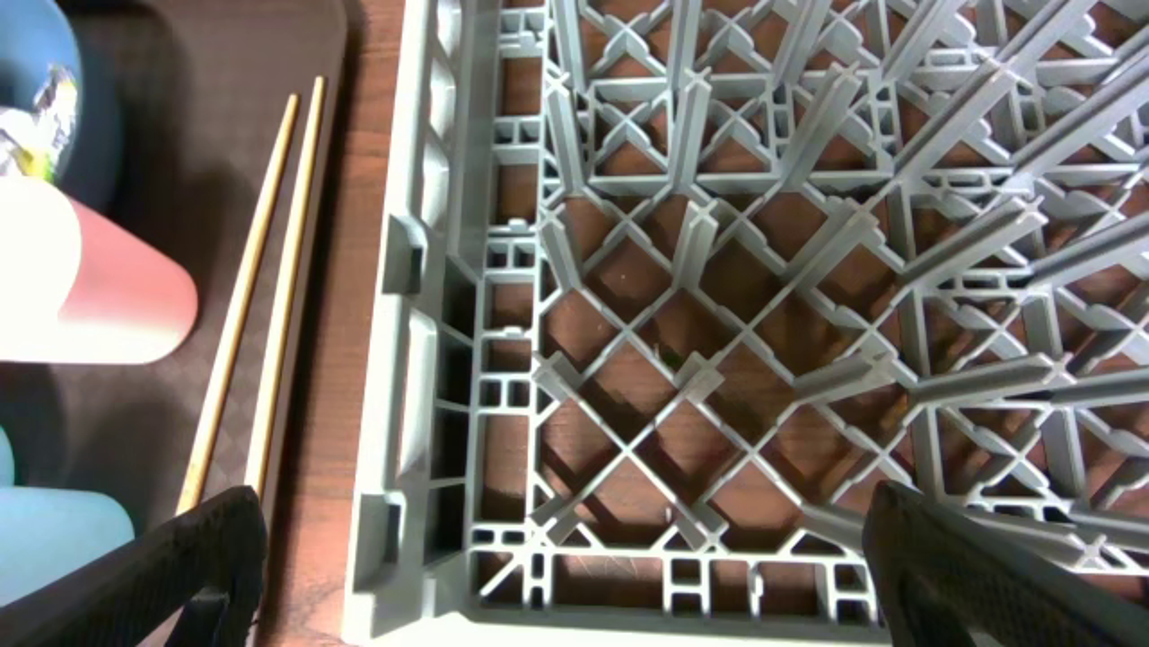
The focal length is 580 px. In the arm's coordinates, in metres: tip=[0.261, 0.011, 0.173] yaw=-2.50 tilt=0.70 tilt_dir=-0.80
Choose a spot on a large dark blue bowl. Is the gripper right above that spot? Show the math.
Large dark blue bowl: pixel (38, 38)
Going straight down, the gripper lands at: (611, 497)
Error right in the picture ≈ -0.333 m
Error up in the picture ≈ 0.255 m
Picture right, in the arm's axes = (cos(yaw), sin(yaw)) = (cos(-2.50), sin(-2.50)) = (-0.801, -0.598)
Picture up, in the arm's axes = (-sin(yaw), cos(yaw)) = (0.598, -0.801)
Move = error right × picture right + error up × picture up = -0.333 × (-0.801, -0.598) + 0.255 × (0.598, -0.801) = (0.419, -0.005) m
Goal = tip + move = (0.261, 0.011) + (0.419, -0.005) = (0.680, 0.006) m
Length of the move = √(0.419² + (-0.005)²) = 0.419 m
Lined up (within 0.02 m)? 0.419 ≥ 0.02, so no
